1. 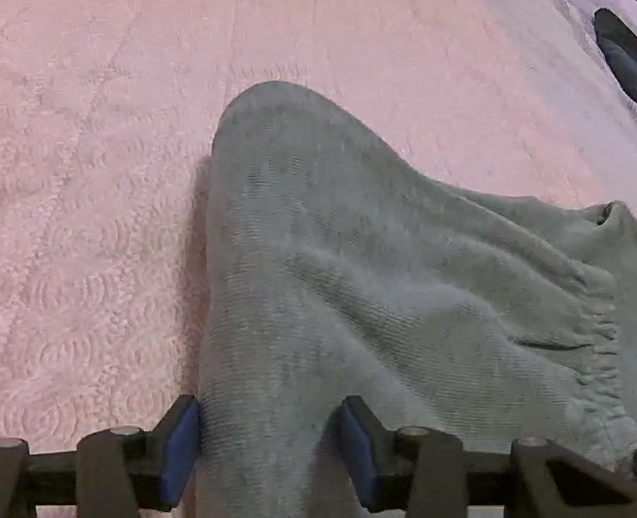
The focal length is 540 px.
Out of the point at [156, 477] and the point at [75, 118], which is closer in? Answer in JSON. {"estimate": "point at [156, 477]"}
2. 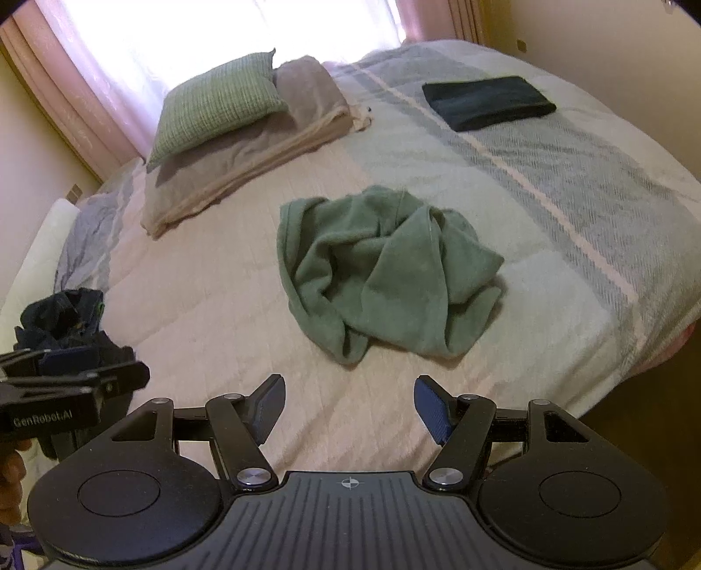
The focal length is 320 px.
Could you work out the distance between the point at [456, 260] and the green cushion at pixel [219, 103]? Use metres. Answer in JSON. {"estimate_m": 0.676}
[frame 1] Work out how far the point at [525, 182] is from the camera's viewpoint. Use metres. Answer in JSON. {"estimate_m": 0.343}
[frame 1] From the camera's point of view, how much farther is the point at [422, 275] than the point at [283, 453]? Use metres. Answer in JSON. {"estimate_m": 0.065}
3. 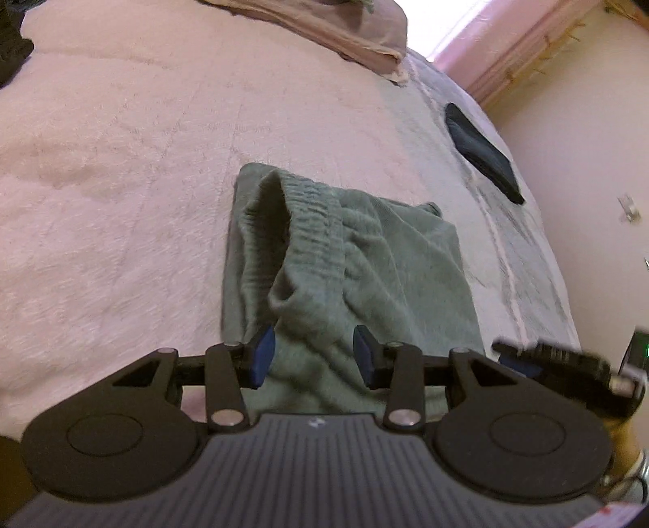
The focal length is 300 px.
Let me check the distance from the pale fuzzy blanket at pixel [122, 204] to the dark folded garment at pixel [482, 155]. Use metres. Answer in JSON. {"estimate_m": 0.842}
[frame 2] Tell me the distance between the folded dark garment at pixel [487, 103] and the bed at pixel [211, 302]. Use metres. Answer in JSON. {"estimate_m": 0.777}
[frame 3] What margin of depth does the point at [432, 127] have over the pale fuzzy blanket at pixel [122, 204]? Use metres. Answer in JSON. {"estimate_m": 0.462}
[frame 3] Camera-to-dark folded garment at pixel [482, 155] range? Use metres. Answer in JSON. {"estimate_m": 0.717}
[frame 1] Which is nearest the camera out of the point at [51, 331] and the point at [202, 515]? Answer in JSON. {"estimate": "point at [202, 515]"}
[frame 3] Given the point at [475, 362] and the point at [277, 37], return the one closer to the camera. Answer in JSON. {"estimate": "point at [475, 362]"}
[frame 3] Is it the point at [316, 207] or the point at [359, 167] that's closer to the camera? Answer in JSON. {"estimate": "point at [316, 207]"}
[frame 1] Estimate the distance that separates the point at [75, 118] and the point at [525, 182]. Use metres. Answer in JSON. {"estimate_m": 0.276}
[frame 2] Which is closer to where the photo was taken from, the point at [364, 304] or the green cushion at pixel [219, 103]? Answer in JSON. {"estimate": "point at [364, 304]"}
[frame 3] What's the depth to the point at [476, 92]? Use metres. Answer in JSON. {"estimate_m": 1.657}
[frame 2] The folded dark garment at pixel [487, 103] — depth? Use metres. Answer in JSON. {"estimate_m": 0.641}
